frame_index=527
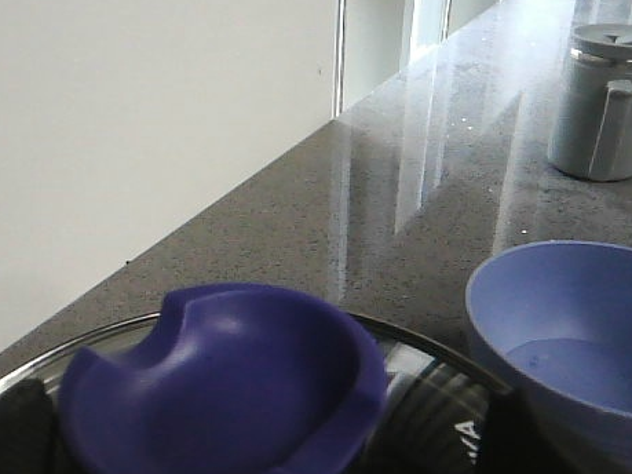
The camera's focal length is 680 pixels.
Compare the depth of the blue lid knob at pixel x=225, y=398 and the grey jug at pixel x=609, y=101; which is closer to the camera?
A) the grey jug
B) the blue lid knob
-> B)
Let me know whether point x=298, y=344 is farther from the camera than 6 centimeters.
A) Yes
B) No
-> A)
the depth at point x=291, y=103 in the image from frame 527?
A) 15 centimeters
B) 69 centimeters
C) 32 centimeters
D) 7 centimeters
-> B)
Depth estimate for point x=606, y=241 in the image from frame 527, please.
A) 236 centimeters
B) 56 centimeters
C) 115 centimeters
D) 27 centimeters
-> B)
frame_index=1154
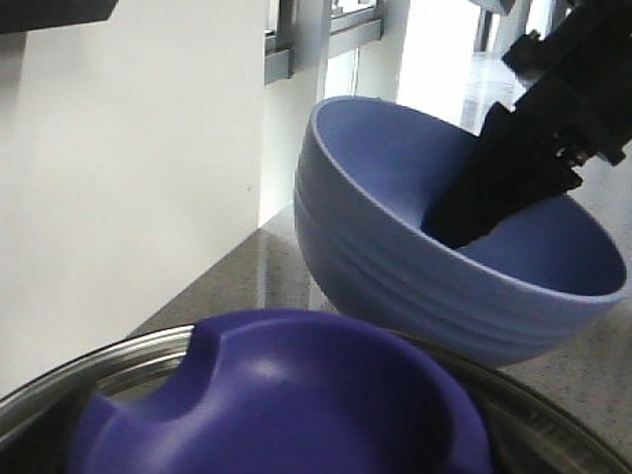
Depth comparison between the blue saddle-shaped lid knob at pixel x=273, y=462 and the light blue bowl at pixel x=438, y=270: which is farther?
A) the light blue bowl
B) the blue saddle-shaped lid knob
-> A)
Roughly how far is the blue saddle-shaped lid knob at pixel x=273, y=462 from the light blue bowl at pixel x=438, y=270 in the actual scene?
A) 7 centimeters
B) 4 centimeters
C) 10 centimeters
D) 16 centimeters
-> D)
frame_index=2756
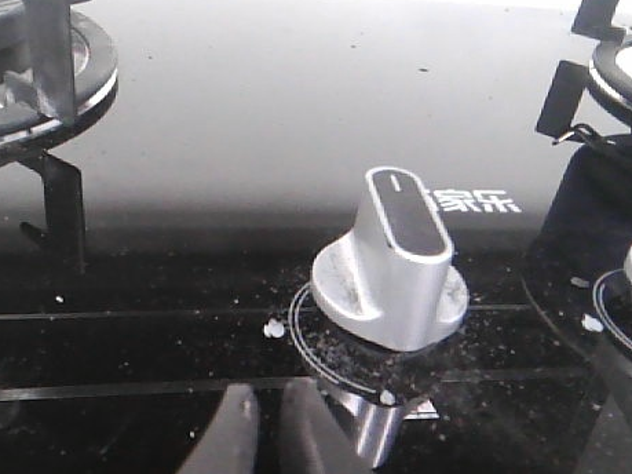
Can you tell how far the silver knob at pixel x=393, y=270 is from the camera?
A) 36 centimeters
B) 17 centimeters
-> B)
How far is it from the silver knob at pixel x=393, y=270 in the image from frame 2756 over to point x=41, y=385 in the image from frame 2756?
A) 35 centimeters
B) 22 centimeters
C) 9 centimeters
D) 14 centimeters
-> C)
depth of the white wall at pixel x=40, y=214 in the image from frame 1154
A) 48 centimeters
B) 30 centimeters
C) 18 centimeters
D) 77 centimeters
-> A)
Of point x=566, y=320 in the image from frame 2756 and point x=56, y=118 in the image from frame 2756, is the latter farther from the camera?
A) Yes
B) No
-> A)
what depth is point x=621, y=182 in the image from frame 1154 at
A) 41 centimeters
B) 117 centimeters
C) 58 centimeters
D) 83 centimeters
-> B)
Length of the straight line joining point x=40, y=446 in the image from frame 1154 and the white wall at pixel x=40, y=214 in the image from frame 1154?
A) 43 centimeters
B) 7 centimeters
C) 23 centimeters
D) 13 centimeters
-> A)
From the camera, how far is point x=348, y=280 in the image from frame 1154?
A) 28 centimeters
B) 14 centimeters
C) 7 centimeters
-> A)
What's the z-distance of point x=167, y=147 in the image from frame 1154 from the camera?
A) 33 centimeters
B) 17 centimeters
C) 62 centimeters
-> C)
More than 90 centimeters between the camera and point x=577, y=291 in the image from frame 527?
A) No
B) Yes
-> A)
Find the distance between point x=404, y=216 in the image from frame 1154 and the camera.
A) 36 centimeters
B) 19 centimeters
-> A)
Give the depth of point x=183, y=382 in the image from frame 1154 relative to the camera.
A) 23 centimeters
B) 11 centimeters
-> B)
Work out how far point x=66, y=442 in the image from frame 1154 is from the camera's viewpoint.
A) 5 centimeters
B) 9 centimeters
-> B)
